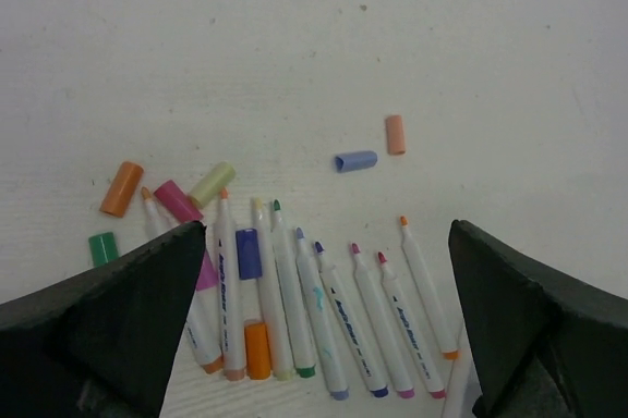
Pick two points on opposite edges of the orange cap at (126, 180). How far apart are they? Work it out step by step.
Physical span ≈ 3.0 cm
Endpoints: (110, 213), (135, 163)
Span in pixels = √((135 - 110)² + (213 - 163)²) = 56 px
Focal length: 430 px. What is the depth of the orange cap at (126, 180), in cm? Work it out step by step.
Distance = focal length × physical span / span in pixels = 430 × 3.0 / 56 = 23.0 cm
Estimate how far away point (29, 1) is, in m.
0.24
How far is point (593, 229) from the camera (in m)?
0.44
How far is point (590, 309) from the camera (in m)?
0.08
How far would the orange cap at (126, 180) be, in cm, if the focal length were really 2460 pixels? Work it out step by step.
Distance = focal length × physical span / span in pixels = 2460 × 3.0 / 56 = 131.8 cm
